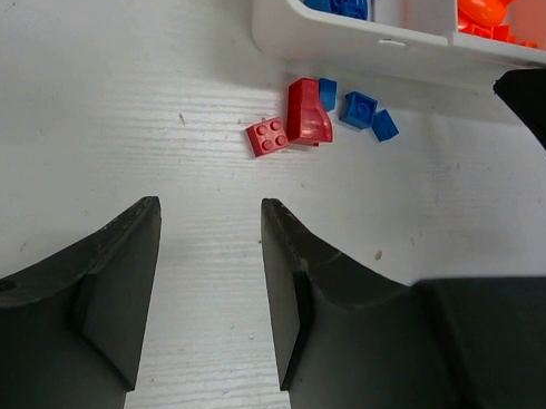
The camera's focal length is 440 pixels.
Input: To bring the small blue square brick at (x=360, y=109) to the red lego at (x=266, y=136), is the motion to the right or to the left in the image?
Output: left
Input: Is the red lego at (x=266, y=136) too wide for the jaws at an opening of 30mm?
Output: No.
